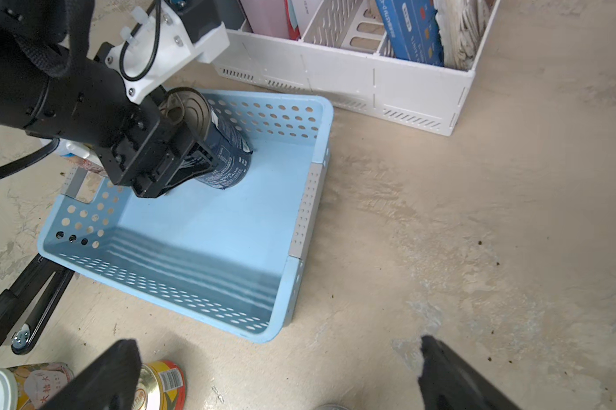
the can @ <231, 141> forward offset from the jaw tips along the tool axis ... 0.263 m
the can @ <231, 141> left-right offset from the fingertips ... Left by 0.056 m
